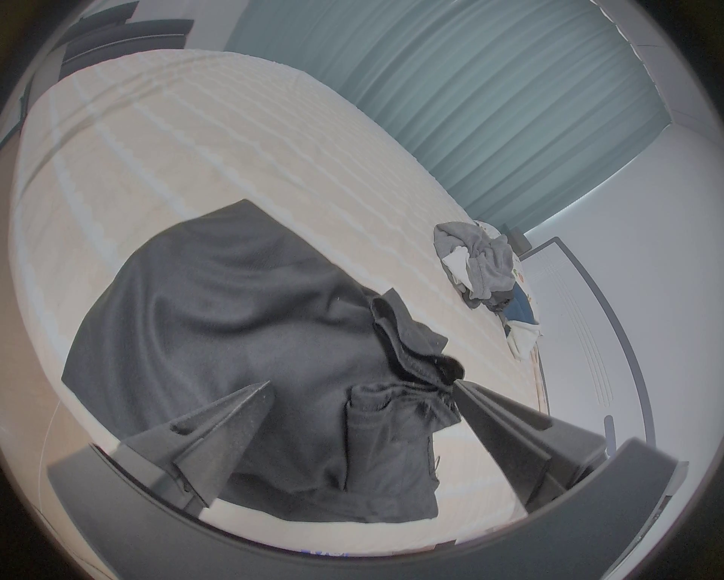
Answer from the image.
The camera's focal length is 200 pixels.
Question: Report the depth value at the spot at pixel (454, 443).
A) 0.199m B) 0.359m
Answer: A

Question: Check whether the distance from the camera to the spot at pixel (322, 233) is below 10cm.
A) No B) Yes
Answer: A

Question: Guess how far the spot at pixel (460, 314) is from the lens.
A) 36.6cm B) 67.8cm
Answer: A

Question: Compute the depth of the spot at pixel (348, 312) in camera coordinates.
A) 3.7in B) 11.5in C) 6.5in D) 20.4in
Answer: C

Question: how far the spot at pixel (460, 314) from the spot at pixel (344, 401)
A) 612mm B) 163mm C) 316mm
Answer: C

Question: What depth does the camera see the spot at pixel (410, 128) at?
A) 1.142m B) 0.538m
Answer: A

